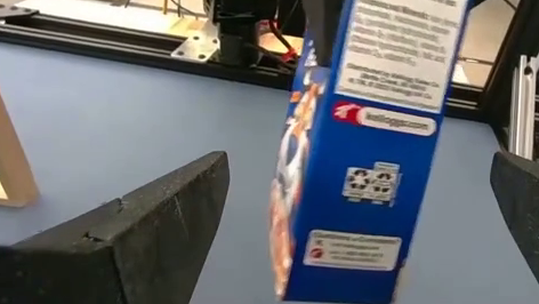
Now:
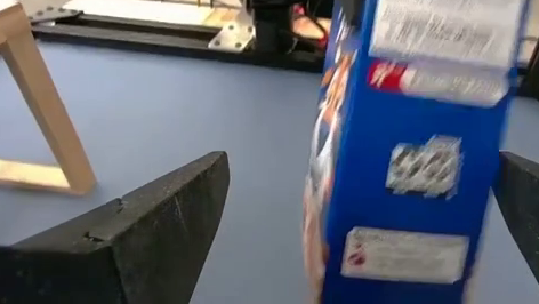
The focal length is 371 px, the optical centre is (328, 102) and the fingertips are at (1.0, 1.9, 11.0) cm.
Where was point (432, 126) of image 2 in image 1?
[380, 150]
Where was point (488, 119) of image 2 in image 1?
[423, 146]
